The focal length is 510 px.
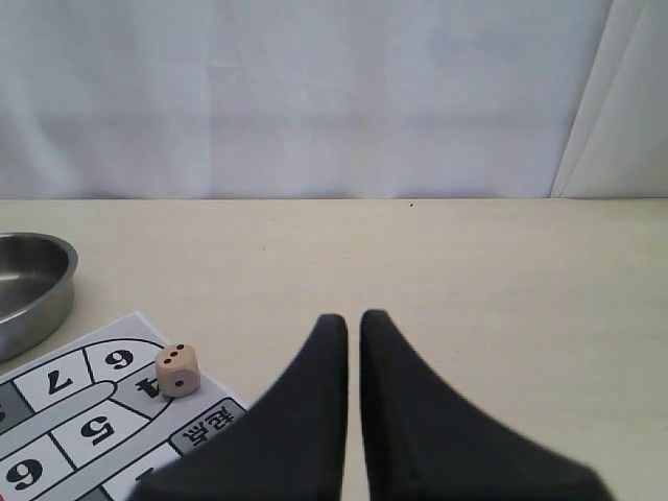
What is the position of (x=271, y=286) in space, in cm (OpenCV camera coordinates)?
(-6.3, 5.8, 52.8)

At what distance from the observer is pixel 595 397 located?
398mm

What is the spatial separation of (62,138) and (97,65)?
0.114 m

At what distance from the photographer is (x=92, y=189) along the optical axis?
2.335 ft

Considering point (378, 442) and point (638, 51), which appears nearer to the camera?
point (378, 442)

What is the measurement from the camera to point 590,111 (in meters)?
0.667

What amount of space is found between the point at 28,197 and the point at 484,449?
789 millimetres

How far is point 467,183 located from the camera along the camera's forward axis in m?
0.720

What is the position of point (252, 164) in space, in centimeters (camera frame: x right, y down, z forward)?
(-11.0, -8.9, 69.8)

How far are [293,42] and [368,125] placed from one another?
0.140 meters

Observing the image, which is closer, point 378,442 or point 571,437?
point 378,442

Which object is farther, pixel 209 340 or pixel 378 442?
pixel 209 340

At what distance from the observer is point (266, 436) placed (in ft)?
0.220

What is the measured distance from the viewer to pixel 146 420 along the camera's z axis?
1.236 feet

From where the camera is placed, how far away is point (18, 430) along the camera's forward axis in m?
0.369

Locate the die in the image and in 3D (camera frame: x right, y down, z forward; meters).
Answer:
(179, 370), at (-0.114, 0.104, 0.383)

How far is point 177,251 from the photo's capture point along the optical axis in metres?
0.592

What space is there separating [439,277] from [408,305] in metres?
0.065
